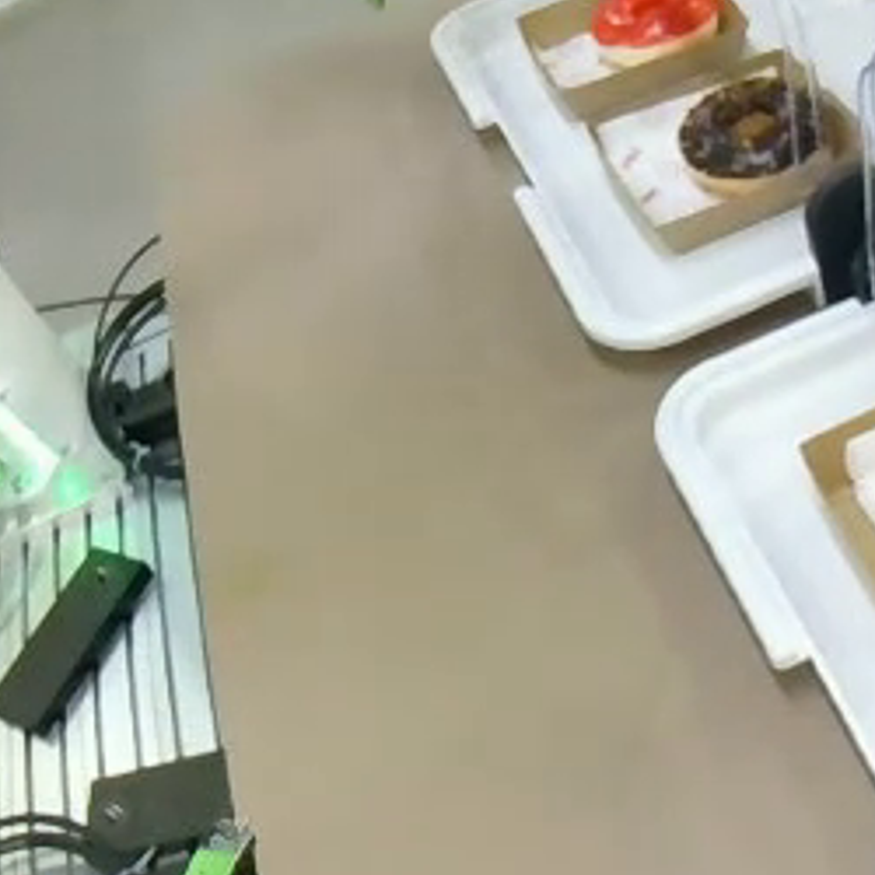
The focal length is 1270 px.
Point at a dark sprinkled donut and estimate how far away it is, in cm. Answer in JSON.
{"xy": [757, 127], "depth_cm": 74.3}
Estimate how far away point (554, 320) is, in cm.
72.9
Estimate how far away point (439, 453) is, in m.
0.688
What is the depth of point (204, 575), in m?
0.682
